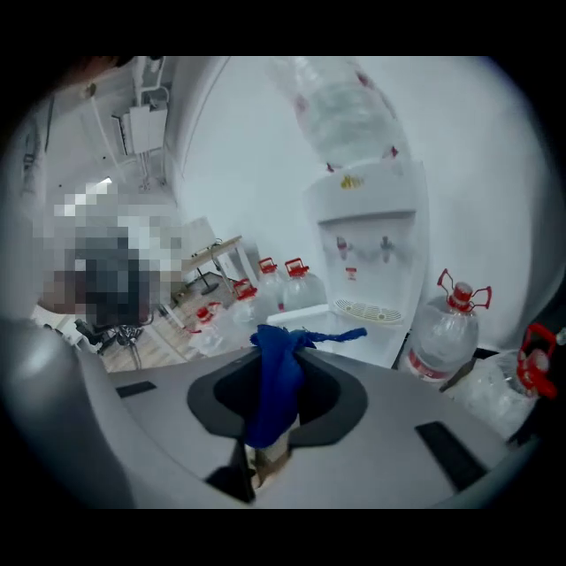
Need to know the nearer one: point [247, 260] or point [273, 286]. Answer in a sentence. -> Comparing point [247, 260] with point [273, 286], the nearer to the camera is point [273, 286].
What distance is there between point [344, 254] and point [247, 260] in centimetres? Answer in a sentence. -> Point [247, 260] lies at a distance from point [344, 254] of about 90.3 cm.
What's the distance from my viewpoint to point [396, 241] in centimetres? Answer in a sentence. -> From the lens, point [396, 241] is about 25.9 cm away.
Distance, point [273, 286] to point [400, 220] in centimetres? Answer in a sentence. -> A string stretched from point [273, 286] to point [400, 220] would measure 70.4 cm.
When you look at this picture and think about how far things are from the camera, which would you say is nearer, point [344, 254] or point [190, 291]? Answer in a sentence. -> Of point [344, 254] and point [190, 291], the lower depth value goes to point [344, 254].
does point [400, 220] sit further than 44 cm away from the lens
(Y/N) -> N
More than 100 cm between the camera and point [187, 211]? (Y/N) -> Y
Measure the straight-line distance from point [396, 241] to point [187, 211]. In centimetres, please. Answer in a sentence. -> distance from point [396, 241] to point [187, 211] is roughly 313.7 cm
